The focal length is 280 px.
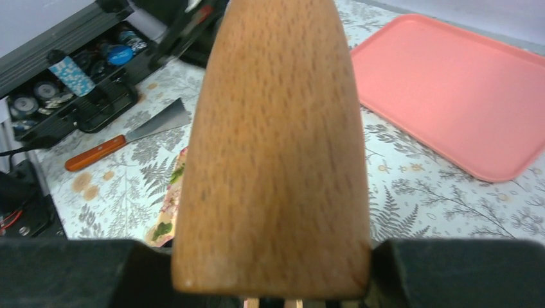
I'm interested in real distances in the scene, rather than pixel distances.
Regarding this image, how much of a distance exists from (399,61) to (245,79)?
0.48m

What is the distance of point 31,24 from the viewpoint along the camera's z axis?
0.61m

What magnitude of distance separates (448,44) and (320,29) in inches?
20.06

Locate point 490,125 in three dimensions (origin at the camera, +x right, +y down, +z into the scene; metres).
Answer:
(0.285, -0.042, 0.365)

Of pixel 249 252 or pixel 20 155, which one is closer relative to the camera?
pixel 249 252

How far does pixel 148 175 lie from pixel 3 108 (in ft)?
1.65

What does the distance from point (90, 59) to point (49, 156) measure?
0.756 ft

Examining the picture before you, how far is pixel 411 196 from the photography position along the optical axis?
34.3 centimetres

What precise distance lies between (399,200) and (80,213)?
493mm

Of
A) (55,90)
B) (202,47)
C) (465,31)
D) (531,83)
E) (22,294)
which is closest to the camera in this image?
(22,294)

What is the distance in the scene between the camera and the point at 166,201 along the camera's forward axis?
417 mm

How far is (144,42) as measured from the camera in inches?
23.87

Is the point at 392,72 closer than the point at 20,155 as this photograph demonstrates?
Yes

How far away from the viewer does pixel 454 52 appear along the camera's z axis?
0.45m

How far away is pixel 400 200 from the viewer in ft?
1.13

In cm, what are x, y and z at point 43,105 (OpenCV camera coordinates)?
(-46.6, -10.4, 55.2)

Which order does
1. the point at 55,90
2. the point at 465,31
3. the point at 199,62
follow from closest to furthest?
1. the point at 199,62
2. the point at 465,31
3. the point at 55,90

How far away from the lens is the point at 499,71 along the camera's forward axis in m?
0.41

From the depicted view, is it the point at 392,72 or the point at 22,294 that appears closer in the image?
the point at 22,294

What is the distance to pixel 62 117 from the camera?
1.803 ft

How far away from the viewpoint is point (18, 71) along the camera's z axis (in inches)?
19.09

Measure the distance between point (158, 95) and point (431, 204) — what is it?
1.746 ft

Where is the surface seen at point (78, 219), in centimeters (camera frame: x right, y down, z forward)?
(-32.3, 10.3, 45.2)
